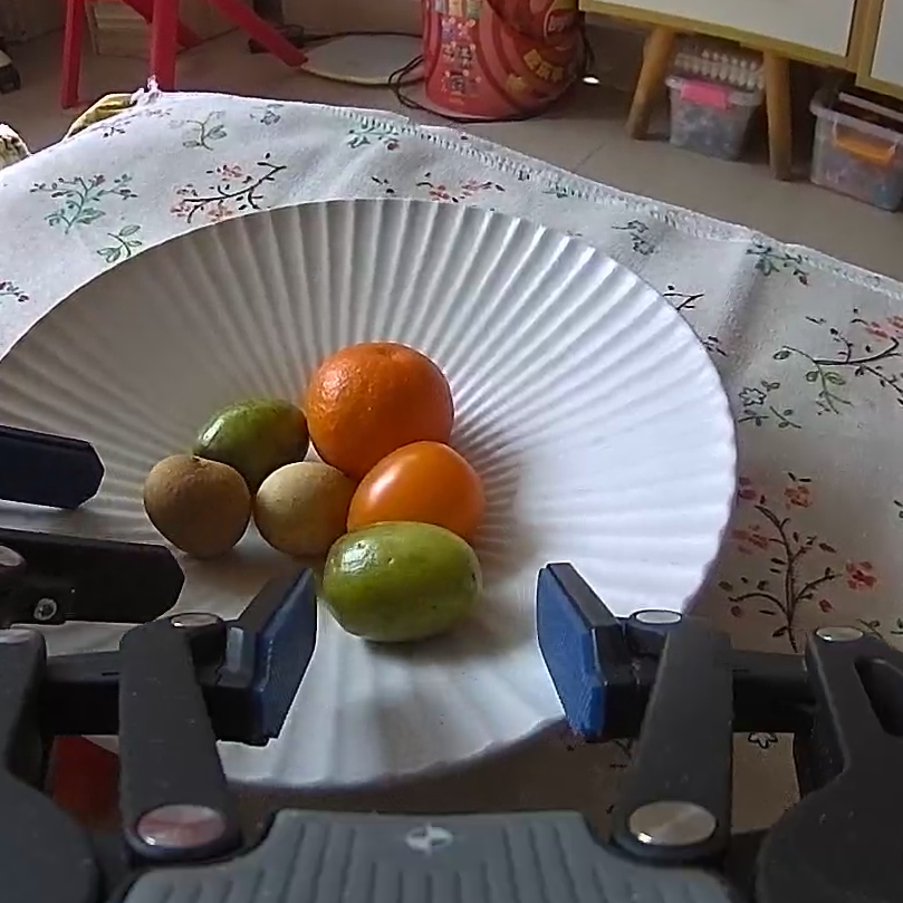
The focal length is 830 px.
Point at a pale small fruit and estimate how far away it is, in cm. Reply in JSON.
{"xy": [305, 508], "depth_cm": 20.9}
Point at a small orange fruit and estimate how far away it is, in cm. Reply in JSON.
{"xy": [416, 488], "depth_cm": 19.7}
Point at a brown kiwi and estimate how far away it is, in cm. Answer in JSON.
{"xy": [195, 505], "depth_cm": 19.9}
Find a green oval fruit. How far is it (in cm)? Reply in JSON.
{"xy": [402, 583], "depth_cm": 17.0}
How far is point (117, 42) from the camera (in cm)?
148.6
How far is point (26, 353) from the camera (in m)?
0.24
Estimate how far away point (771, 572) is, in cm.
21.6
